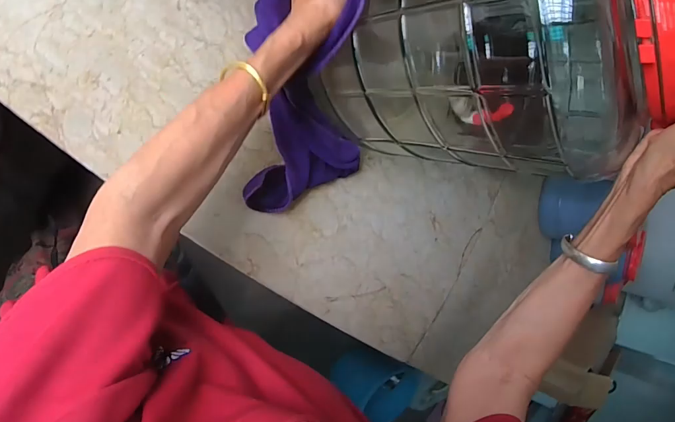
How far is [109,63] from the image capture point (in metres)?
0.313

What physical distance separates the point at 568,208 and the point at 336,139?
719 millimetres

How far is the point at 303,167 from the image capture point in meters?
0.443

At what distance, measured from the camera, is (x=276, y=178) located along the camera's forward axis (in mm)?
429

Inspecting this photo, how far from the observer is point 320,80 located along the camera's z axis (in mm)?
412

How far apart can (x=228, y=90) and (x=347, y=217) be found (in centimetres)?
27.4

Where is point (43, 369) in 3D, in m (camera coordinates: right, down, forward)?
(-0.125, 0.078, 0.139)

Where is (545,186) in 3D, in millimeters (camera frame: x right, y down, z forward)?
(513, -41, 904)

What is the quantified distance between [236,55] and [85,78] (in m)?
0.157

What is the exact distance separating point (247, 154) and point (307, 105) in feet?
0.275

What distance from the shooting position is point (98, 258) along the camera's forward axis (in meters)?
0.207

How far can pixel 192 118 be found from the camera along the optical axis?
0.280 metres

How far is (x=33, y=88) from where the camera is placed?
0.273 metres

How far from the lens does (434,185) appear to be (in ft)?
2.071

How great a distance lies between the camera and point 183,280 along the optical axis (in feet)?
1.349

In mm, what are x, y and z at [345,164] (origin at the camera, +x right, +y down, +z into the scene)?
(10, -53, 476)
